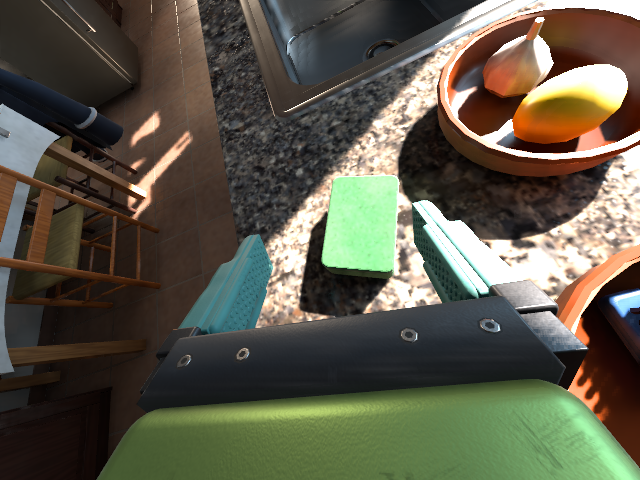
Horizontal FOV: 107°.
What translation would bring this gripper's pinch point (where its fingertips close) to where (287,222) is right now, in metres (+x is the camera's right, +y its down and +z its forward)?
(-0.048, -0.019, 0.125)

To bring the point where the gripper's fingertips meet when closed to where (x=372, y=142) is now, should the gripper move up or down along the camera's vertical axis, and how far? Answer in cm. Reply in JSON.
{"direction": "up", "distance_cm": 11.4}

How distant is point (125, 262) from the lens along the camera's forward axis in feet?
5.372

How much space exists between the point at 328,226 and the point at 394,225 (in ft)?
0.197

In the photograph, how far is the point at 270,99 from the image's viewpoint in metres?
0.349

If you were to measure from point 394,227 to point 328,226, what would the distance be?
60 mm

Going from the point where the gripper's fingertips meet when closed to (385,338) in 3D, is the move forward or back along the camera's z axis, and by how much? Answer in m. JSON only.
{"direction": "back", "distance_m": 0.095}

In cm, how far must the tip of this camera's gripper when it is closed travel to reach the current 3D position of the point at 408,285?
10.8

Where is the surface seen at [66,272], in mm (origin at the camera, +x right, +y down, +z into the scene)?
(-1122, 144, 1054)

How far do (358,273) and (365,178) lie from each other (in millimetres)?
92

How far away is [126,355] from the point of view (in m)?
1.396

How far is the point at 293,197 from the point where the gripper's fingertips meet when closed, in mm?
149

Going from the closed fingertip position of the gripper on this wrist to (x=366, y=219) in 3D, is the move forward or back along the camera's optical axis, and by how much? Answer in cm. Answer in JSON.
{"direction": "forward", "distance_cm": 6.5}

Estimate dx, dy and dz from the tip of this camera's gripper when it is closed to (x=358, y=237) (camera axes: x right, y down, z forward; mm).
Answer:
(24, -1, 62)

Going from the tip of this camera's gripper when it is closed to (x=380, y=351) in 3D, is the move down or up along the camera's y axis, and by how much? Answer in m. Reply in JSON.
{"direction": "down", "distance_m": 0.027}

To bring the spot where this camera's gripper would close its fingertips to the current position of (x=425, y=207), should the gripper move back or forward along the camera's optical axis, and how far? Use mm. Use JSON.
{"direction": "back", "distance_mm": 25}

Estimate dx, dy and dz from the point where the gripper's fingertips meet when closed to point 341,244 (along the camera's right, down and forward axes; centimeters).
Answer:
(0.9, 0.5, 6.4)

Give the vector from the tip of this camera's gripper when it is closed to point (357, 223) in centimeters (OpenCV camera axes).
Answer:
(2.4, -1.4, 6.6)

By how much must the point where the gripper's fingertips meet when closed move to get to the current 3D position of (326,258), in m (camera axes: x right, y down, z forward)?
(-0.004, 0.018, 0.064)

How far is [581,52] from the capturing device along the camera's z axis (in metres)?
0.235
